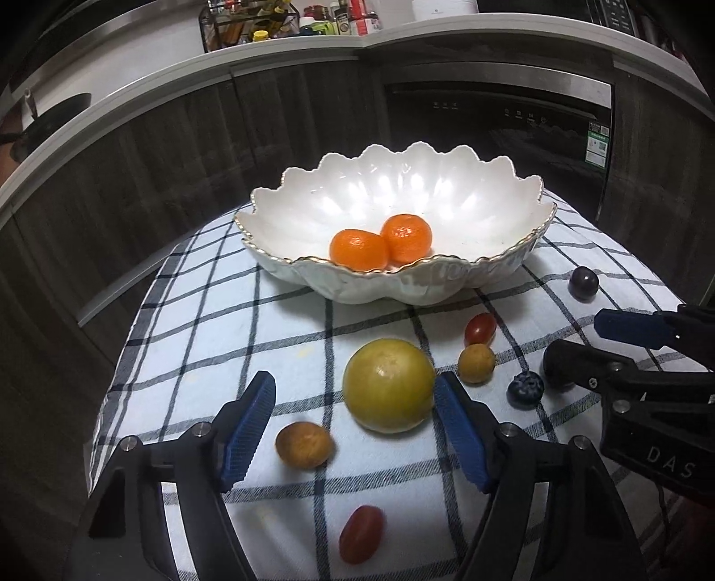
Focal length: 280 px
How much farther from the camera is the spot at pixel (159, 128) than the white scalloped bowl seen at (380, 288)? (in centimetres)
The gap is 21.8 cm.
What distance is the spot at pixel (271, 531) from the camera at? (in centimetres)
The spot at pixel (271, 531) sits about 9.7 cm away.
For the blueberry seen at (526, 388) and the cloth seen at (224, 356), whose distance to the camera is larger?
That would be the cloth.
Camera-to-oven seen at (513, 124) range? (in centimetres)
Depth: 41.3 cm.
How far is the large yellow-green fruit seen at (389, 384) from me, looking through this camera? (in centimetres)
I'd say 11.4 cm.
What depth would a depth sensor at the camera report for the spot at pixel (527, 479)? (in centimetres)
Depth: 4.9 cm.
